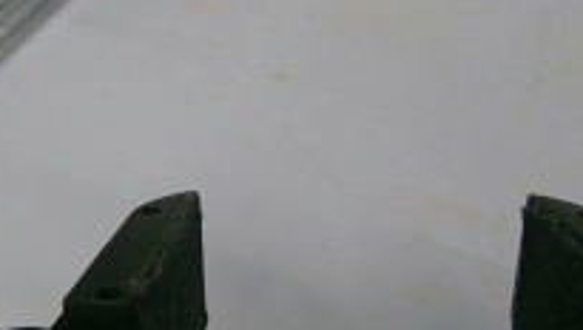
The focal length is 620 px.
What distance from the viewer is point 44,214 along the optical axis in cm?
16.2

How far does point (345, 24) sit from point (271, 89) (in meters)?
0.038

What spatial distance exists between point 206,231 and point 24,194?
0.170 ft

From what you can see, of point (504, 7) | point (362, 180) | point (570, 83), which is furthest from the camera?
point (504, 7)

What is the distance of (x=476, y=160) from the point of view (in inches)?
6.62

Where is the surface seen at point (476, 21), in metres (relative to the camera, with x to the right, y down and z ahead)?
(0.061, -0.047, 0.207)

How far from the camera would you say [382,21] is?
8.21 inches

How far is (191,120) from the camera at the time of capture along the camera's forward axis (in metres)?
0.182

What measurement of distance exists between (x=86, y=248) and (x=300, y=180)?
5.7 centimetres

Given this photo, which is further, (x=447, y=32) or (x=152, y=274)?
(x=447, y=32)

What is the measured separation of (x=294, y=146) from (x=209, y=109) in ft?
0.096

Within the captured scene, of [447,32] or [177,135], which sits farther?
[447,32]

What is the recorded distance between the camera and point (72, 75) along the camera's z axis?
0.647 feet

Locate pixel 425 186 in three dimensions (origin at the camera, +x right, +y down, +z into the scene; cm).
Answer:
(3.5, 0.6, 16.3)

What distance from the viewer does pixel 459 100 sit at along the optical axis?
18.3 centimetres

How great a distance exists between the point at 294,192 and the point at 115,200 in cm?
4.7

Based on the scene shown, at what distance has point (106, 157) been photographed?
0.571ft

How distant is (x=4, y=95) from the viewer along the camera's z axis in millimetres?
193

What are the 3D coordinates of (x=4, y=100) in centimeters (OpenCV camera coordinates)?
(-8.7, -1.9, 19.1)

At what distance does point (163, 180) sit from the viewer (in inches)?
6.62

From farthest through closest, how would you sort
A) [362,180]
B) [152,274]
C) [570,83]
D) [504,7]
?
[504,7] → [570,83] → [362,180] → [152,274]
